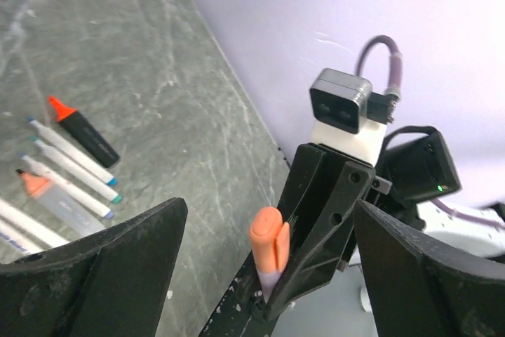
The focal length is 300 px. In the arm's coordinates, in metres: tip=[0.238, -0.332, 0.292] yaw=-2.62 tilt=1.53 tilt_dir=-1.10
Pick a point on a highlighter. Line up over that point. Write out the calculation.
Highlighter: at (268, 229)
Going straight down, the gripper lands at: (46, 289)
Offset right in the picture ≈ 0.012 m
Offset up in the picture ≈ -0.006 m, after correcting for the viewing angle (in raw pixels, the point is above the landing spot)
Picture right, in the arm's axes = (cos(yaw), sin(yaw)) = (cos(-2.62), sin(-2.62)) = (-0.867, -0.498)
Picture up, in the arm's axes = (-sin(yaw), cos(yaw)) = (0.498, -0.867)
Move = offset right × picture right + offset up × picture up = 0.012 × (-0.867, -0.498) + (-0.006) × (0.498, -0.867) = (-0.013, -0.001) m
Goal = tip + move = (0.238, -0.332) + (-0.013, -0.001) = (0.225, -0.333) m
Length of the move = √((-0.013)² + (-0.001)²) = 0.013 m
Lined up before moving (within 0.02 m)? 0.013 < 0.02, so yes
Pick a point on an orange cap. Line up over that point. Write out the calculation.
Orange cap: at (64, 110)
Going straight down, the gripper lands at: (46, 289)
Offset right in the picture ≈ -0.065 m, after correcting for the viewing angle (in raw pixels, the point is right of the landing spot)
Offset up in the picture ≈ 0.182 m
Picture right, in the arm's axes = (cos(yaw), sin(yaw)) = (cos(-2.62), sin(-2.62)) = (-0.867, -0.498)
Picture up, in the arm's axes = (-sin(yaw), cos(yaw)) = (0.498, -0.867)
Move = offset right × picture right + offset up × picture up = -0.065 × (-0.867, -0.498) + 0.182 × (0.498, -0.867) = (0.147, -0.125) m
Goal = tip + move = (0.238, -0.332) + (0.147, -0.125) = (0.385, -0.457) m
Length of the move = √(0.147² + (-0.125)²) = 0.193 m
Lined up before moving (within 0.02 m)? 0.193 ≥ 0.02, so no
